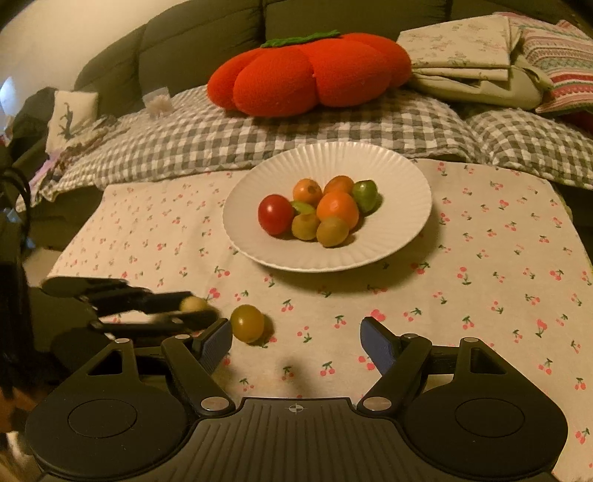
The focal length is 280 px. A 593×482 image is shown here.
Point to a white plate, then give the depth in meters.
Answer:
(392, 237), 0.222 meters

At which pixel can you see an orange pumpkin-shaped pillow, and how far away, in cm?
(308, 74), 32.0 cm

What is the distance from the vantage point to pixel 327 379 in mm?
185

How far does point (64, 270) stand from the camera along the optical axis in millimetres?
349

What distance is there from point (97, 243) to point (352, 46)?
50.5cm

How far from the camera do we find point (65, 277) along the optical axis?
182 millimetres

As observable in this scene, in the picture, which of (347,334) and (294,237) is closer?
(347,334)

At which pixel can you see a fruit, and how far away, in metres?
(247, 323), 0.211 metres

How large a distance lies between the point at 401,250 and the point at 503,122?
330 mm

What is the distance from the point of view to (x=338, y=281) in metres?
0.241

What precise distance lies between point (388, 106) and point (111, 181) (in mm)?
567

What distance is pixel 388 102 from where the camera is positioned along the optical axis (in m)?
0.385

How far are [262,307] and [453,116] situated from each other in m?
0.420

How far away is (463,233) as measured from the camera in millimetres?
249

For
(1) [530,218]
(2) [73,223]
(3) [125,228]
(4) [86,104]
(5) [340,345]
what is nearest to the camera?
(5) [340,345]

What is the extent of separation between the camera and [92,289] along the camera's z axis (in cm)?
18.8

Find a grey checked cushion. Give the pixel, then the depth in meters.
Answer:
(259, 136), 0.392 meters

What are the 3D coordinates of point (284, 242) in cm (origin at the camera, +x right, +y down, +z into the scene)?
(-1.3, -1.4, 26.3)

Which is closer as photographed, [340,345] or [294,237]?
[340,345]

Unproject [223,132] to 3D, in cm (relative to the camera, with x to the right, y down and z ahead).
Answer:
(-12.1, -20.2, 41.1)

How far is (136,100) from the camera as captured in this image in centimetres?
89.5
